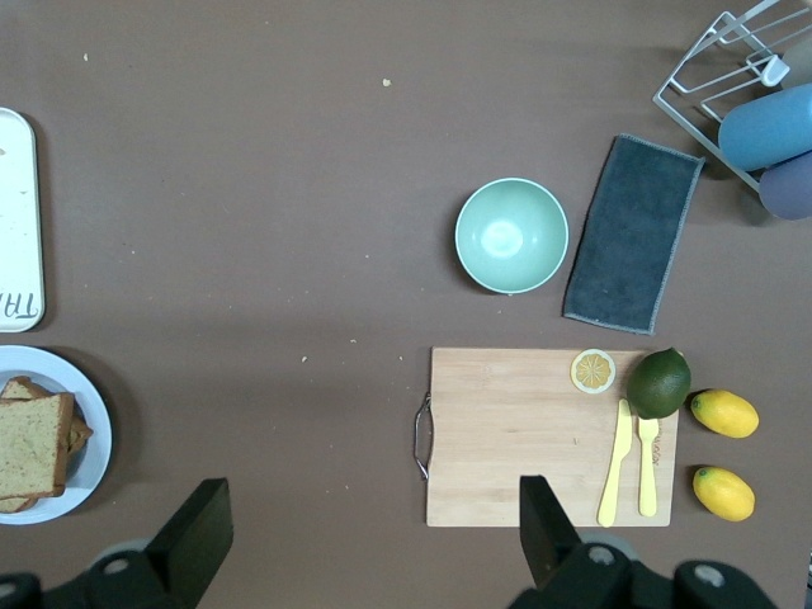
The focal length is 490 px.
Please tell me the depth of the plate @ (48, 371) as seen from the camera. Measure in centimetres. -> About 58.2 cm.
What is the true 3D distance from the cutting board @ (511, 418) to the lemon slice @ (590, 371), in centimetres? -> About 11.8 cm.
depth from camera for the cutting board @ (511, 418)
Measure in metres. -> About 0.630 m.
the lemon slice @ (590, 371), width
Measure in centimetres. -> About 5.8 cm.
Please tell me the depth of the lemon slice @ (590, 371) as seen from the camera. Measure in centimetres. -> About 62.9 cm.
